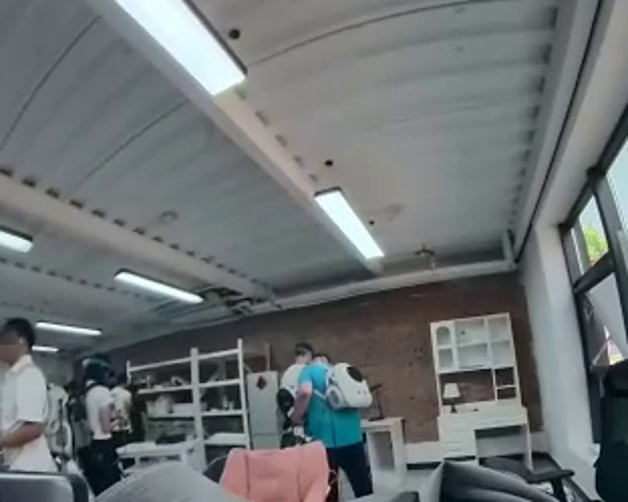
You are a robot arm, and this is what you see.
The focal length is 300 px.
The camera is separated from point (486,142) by 2294 millimeters.
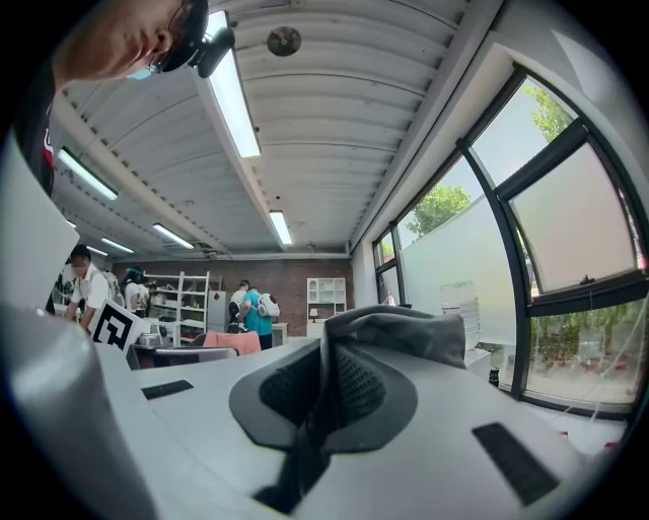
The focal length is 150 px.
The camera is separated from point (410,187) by 1859 millimeters.
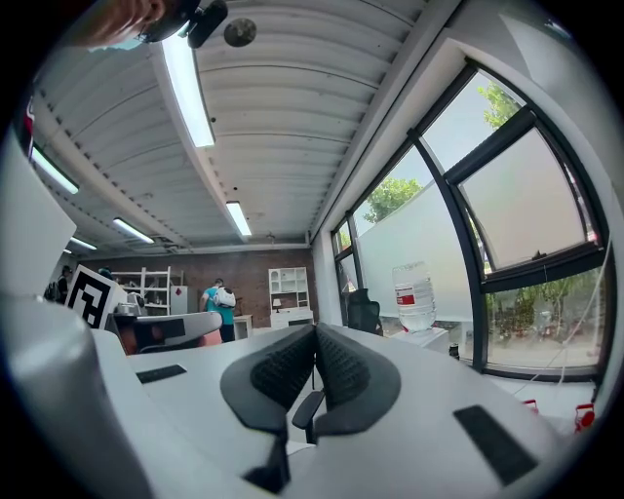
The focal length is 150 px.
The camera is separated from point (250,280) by 4243 millimeters.
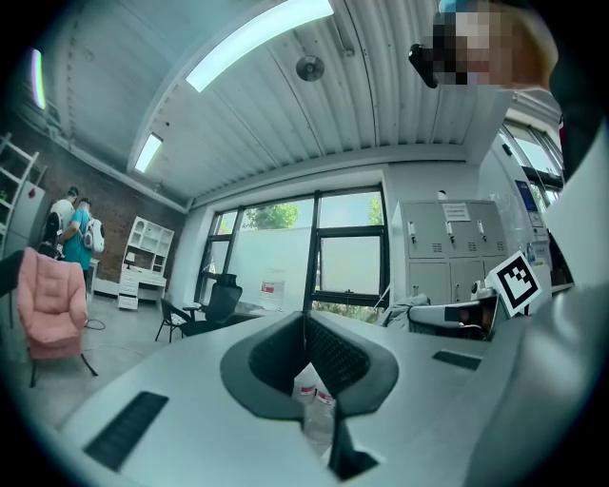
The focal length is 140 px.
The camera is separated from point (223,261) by 3003 millimeters.
